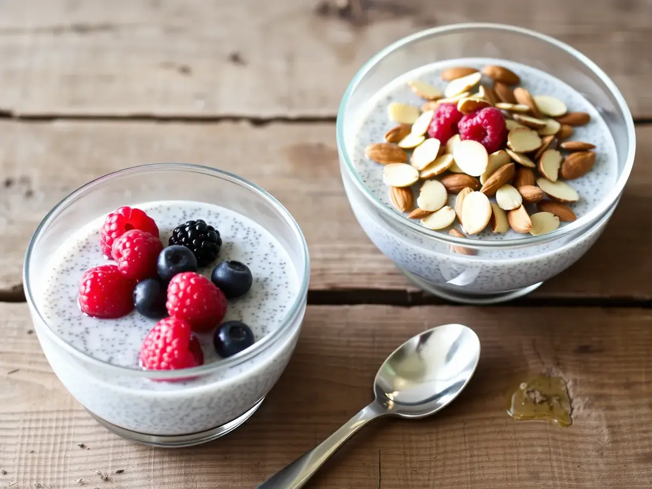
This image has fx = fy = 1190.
Could you work out the distance between the red raspberry at 170,346 and the clear glass bowl with berry topping at 482,156?
roughly 0.157 m

Could you work out the distance between the blackberry at 198,240 and the almond slivers pile at 478,169?
roughly 0.121 m

Could you work out the distance between the glass bowl at 480,255 and the sliced almond at 475,212?
roughly 0.019 m

Could you work out the distance between pixel 601,299 and pixel 46,38?
roughly 0.301 m

Could you work out the distance between pixel 440,95 and pixel 616,252?
roughly 0.104 m

What is the distance between the camera and the blackberry?
About 0.443 m.

From where the camera is, is the almond slivers pile the more distant one compared to the red raspberry at 170,346?
yes

Depth to the glass bowl at 480,255, please.
0.466 m from the camera.

